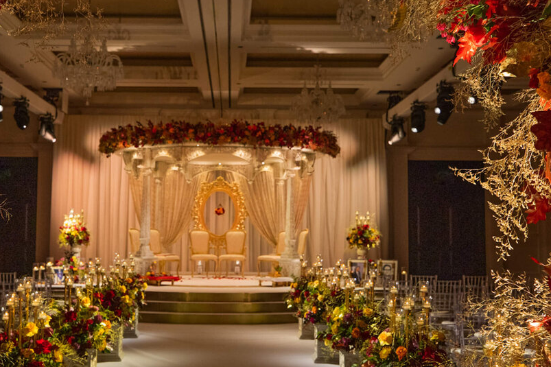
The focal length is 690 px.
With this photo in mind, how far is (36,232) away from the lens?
15.4 meters

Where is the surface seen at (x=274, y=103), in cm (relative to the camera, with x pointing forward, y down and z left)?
(1617, -187, 2)

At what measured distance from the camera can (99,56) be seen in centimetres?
727

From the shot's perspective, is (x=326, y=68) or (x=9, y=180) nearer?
(x=326, y=68)

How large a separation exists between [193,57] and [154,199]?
4.18 metres

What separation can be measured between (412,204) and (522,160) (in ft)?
46.1

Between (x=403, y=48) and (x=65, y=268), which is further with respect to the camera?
(x=65, y=268)

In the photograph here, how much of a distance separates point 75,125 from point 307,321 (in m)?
9.39

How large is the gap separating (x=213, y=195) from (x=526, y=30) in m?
15.3

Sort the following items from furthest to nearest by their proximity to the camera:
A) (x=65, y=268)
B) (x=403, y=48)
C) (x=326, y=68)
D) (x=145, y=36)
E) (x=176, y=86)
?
(x=176, y=86) → (x=326, y=68) → (x=145, y=36) → (x=65, y=268) → (x=403, y=48)

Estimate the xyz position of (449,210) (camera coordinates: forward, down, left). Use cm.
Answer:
(1614, 63, -400)

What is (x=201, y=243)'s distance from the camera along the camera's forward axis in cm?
1555

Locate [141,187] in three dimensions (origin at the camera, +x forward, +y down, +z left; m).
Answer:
(14.26, 0.09, 2.80)

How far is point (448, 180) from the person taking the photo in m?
16.2

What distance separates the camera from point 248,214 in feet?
51.8

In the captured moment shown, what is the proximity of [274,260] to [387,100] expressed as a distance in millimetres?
4525

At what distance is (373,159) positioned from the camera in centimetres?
1606

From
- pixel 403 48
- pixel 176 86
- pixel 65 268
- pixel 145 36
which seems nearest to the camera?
pixel 403 48

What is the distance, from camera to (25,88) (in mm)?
12589

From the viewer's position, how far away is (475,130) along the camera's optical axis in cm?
1607

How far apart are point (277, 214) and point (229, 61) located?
4.73 m

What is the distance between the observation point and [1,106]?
10.9m

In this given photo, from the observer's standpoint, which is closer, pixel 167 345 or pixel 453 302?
pixel 167 345
